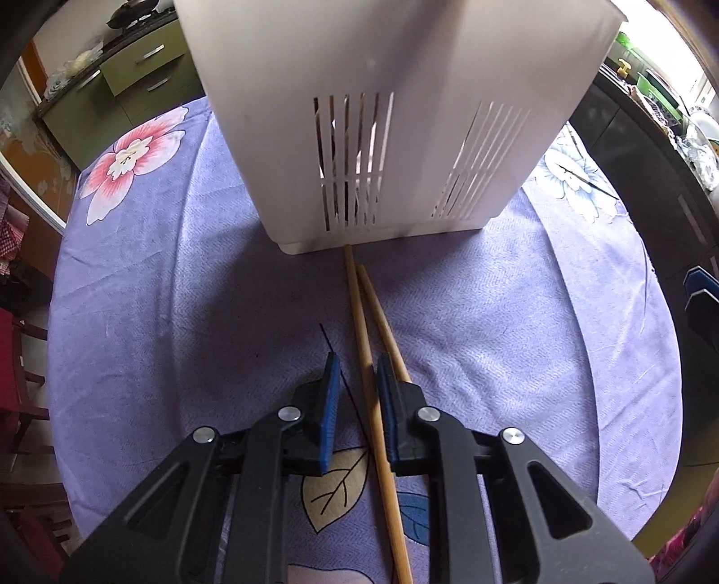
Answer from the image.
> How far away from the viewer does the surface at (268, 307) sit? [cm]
14.3
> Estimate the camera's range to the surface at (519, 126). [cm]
7.9
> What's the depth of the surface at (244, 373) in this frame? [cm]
13.0
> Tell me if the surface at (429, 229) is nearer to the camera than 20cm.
yes
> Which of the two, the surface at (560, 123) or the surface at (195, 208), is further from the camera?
surface at (195, 208)
